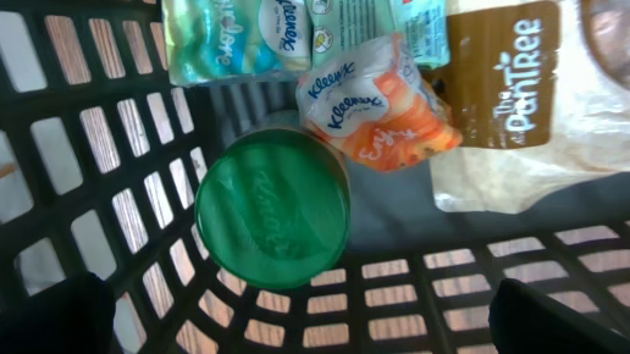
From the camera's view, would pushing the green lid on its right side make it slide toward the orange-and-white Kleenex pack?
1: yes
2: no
2

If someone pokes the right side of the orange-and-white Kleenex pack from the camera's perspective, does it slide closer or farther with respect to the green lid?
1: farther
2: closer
2

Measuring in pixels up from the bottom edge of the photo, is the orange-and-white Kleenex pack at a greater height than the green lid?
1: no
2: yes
2

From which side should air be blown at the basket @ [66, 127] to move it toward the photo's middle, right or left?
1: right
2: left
2

